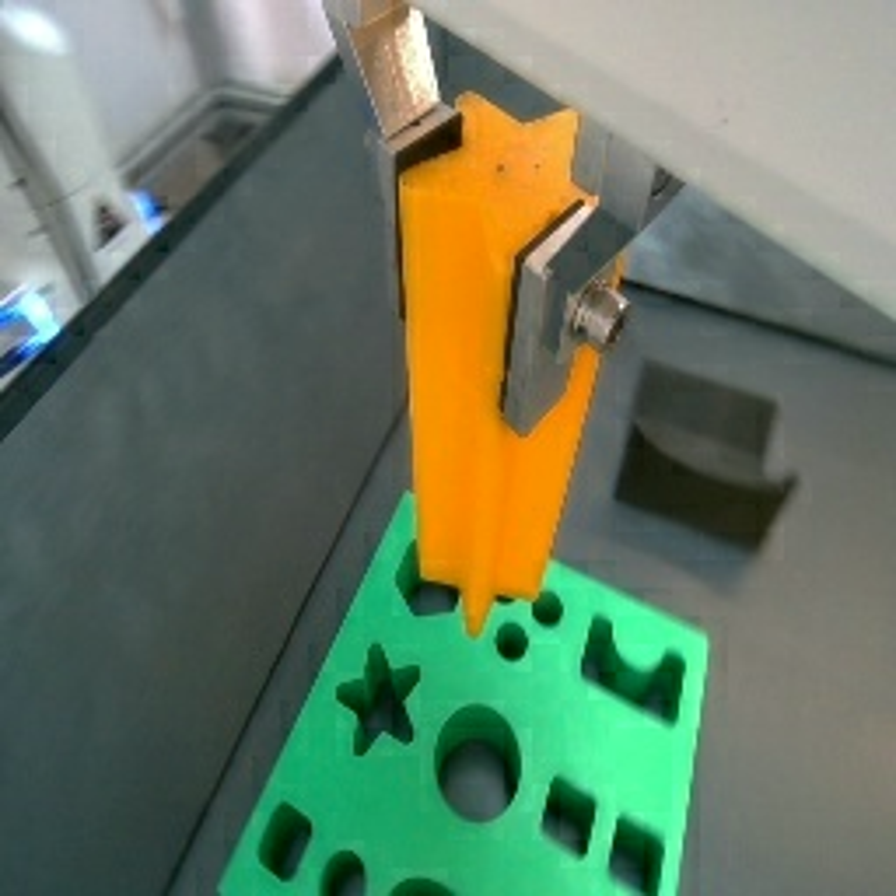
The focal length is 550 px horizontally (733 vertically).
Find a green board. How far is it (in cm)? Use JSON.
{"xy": [551, 750], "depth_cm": 33.3}
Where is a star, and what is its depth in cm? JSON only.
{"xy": [379, 698], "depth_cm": 39.7}
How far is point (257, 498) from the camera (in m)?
0.425
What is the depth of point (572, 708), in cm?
34.5
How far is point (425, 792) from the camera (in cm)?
32.5
